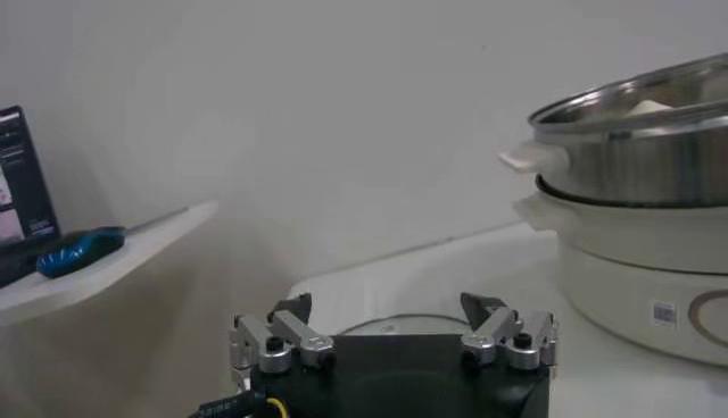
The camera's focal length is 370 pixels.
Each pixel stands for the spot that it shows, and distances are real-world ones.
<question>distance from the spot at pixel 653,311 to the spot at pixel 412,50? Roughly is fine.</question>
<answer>20 inches</answer>
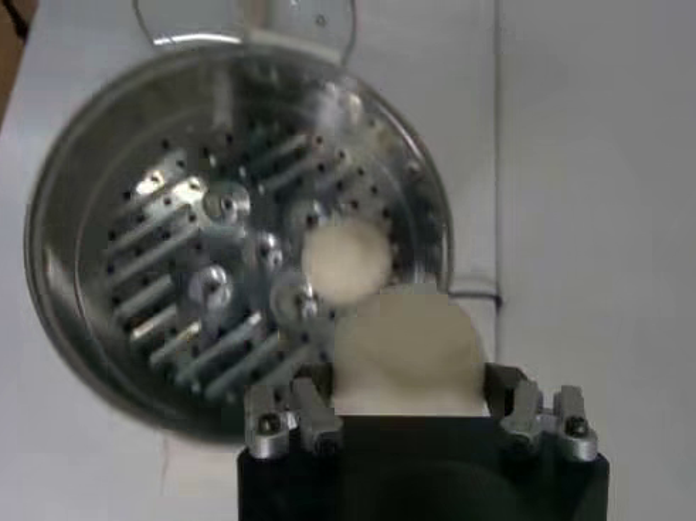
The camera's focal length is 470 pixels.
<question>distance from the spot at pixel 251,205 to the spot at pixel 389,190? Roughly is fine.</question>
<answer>5 inches</answer>
